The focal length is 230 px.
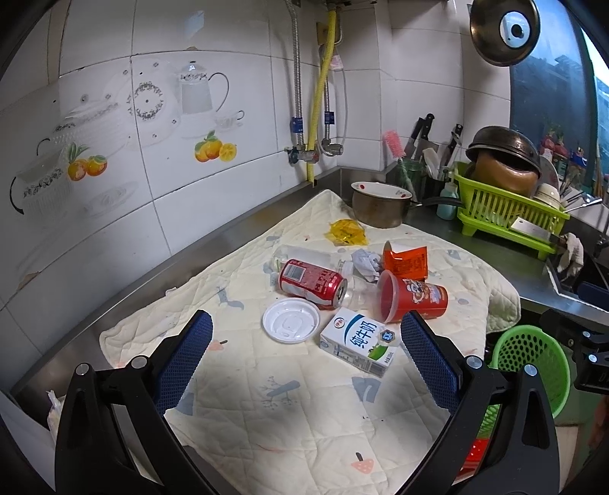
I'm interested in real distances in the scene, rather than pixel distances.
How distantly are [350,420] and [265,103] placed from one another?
1.977ft

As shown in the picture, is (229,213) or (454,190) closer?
(229,213)

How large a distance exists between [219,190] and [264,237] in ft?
0.515

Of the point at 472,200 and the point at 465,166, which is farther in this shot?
the point at 465,166

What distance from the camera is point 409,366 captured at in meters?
0.293

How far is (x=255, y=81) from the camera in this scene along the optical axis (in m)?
0.405

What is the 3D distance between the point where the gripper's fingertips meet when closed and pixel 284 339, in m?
0.252

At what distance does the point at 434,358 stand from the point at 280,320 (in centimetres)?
33.5

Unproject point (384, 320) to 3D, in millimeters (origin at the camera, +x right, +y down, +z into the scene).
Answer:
(132, 125, 369)

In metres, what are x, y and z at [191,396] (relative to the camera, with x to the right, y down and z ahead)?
(-0.165, 0.215, 0.254)

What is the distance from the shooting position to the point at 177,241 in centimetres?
37.7

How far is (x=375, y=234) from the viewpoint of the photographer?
617 millimetres

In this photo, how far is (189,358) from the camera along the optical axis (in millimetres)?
85

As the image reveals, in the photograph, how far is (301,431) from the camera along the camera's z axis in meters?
0.225

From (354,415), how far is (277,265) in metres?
0.327

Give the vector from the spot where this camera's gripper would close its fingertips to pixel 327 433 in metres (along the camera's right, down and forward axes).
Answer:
(0.026, 0.197, 0.091)

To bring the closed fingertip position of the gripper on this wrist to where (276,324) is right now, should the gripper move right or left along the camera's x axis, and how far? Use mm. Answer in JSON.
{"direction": "left", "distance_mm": 51}

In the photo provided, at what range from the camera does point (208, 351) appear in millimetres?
328

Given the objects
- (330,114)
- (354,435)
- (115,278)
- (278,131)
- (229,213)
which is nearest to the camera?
(354,435)

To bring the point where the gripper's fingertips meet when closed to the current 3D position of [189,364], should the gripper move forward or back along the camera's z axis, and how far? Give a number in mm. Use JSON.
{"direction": "back", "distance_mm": 46}

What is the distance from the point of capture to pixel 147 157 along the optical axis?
0.282 m

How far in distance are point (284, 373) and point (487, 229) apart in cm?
65.4

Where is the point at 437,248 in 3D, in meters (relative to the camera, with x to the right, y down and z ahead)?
(0.336, 0.005, 0.538)

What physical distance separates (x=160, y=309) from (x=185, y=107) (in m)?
0.338

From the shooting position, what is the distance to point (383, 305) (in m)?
0.386

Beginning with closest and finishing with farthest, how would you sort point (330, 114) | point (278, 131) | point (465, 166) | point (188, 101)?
point (188, 101) < point (278, 131) < point (330, 114) < point (465, 166)

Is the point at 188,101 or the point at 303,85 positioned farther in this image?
the point at 303,85
